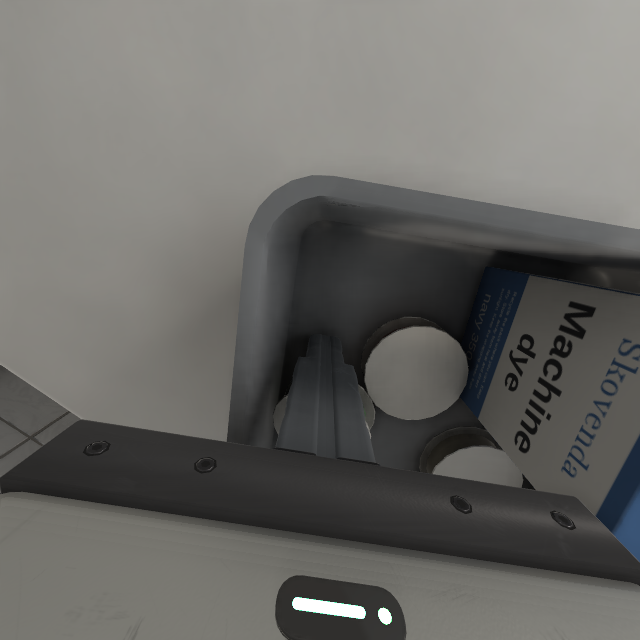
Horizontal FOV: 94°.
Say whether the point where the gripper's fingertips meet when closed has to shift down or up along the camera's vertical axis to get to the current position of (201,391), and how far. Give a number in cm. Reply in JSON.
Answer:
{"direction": "down", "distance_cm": 3.6}

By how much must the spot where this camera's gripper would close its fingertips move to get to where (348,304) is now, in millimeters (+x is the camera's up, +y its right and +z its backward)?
(33, 18, -5)

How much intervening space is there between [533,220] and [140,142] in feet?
0.73

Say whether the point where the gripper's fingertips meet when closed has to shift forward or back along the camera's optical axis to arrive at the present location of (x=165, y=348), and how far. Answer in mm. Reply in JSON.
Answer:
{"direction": "forward", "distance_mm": 22}

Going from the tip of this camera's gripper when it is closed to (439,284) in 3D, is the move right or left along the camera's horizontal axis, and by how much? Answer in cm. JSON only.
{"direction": "right", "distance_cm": 8.2}

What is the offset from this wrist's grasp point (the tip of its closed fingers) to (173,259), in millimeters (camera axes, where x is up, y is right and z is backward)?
(65, -107, -3)

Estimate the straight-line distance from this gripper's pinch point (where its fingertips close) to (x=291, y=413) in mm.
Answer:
100

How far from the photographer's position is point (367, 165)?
0.19 metres

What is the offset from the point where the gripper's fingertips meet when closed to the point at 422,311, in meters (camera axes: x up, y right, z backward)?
(0.028, 0.072, -0.005)

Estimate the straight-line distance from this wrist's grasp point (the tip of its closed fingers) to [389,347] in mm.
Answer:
46

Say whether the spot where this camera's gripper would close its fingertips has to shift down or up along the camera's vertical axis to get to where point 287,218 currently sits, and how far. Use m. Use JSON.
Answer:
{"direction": "up", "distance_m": 0.057}

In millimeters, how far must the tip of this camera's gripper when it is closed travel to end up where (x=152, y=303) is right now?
132

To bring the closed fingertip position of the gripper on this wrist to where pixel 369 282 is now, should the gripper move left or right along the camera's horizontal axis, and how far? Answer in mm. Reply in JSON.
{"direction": "right", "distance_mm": 33}

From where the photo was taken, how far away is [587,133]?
182 mm

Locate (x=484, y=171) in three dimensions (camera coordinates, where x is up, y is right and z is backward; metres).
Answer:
(0.095, 0.106, -0.189)

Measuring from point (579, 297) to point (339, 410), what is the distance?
0.11m

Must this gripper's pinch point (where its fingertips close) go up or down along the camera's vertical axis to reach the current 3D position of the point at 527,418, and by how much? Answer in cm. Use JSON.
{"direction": "down", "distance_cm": 2.5}

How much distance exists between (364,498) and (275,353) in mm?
107

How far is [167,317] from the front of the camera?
0.730ft

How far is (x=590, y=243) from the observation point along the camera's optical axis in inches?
3.42
